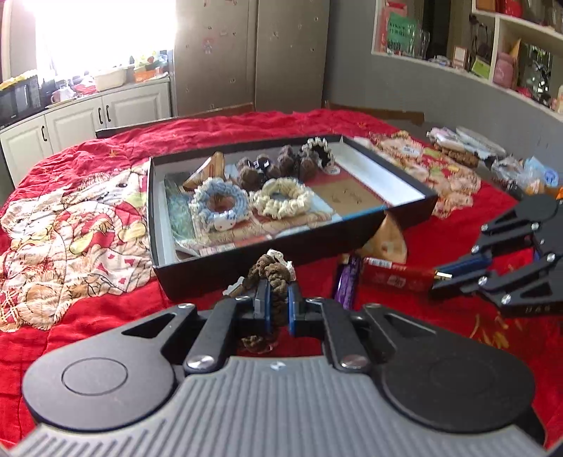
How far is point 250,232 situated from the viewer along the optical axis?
0.862 ft

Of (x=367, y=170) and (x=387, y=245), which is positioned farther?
(x=367, y=170)

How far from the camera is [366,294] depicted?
21.2cm

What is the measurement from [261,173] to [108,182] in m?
0.247

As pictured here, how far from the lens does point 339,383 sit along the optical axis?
51mm

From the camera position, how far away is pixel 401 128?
72.0cm

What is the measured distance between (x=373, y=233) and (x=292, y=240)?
0.324 feet

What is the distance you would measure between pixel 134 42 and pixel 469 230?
226.5 centimetres

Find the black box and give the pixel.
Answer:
(246, 260)

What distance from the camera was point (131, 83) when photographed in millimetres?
1410

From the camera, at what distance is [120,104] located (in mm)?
1338

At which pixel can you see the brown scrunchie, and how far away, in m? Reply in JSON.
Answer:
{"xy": [271, 272], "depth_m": 0.162}

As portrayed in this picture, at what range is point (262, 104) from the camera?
142.3 cm

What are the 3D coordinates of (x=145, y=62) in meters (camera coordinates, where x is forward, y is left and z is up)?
(1.398, 0.930, 1.129)

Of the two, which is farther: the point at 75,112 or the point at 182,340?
the point at 75,112

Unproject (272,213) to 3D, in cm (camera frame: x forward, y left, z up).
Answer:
(27.5, 0.7, 1.1)

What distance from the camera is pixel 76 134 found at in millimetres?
1275

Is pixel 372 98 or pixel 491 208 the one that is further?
pixel 372 98

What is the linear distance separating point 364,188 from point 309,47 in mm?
1410
